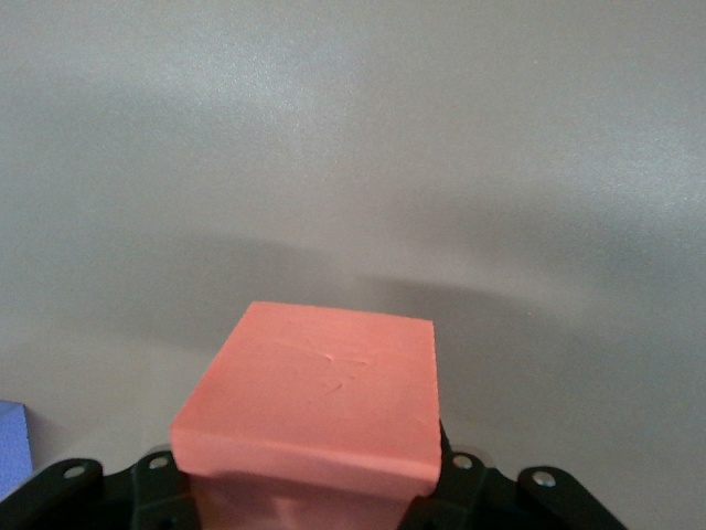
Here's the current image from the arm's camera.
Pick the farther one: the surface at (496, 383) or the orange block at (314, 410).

the surface at (496, 383)

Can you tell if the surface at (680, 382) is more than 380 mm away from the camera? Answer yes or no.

no

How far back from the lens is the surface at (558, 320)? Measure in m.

0.238 m

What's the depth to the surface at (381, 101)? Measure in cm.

21.9 cm

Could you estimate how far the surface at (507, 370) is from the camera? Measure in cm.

24.9 cm

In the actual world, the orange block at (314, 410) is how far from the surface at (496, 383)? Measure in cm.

18.1 cm

